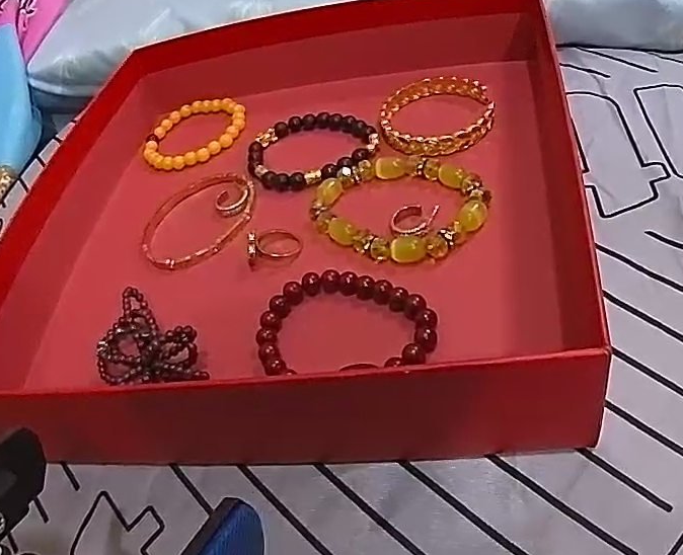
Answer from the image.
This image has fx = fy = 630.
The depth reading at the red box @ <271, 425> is 0.175 m.
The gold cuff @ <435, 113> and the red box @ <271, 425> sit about 0.192 m from each other.
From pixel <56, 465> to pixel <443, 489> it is 0.154 m.
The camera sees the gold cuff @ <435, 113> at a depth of 0.306 m.
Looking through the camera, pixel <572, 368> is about 0.140 m away.
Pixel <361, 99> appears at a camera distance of 0.332 m.
